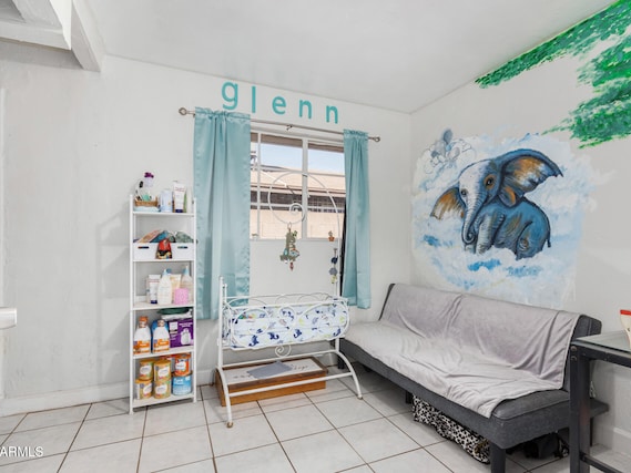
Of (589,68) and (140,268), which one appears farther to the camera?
(140,268)

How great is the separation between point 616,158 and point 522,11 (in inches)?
41.0

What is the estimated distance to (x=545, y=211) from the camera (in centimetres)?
232

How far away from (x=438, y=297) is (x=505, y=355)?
2.49 ft

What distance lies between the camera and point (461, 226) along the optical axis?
9.71ft

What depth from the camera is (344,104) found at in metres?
3.38

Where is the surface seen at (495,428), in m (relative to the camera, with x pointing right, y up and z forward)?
(0.88, -0.94, 1.67)

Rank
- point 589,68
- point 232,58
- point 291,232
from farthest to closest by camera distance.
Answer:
1. point 291,232
2. point 232,58
3. point 589,68

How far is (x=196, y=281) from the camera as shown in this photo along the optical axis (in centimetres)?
276

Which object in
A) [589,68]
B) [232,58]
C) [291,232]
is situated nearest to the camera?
[589,68]

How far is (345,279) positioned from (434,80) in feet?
6.35

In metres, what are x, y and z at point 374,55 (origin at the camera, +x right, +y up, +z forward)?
(0.44, 1.36, 2.57)

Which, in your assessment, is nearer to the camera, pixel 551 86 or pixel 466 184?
pixel 551 86

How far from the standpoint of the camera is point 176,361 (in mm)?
2561

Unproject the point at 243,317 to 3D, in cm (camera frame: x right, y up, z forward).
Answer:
(-53, -60, 254)

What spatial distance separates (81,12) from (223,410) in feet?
8.75

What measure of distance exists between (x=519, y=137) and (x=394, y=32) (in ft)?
3.90

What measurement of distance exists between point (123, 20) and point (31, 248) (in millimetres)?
1681

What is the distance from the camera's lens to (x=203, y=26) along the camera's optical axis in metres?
2.26

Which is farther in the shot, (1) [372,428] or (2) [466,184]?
(2) [466,184]

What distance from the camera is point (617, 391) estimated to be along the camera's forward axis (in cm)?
192

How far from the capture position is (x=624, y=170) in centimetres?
192

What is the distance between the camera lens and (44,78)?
2458 mm
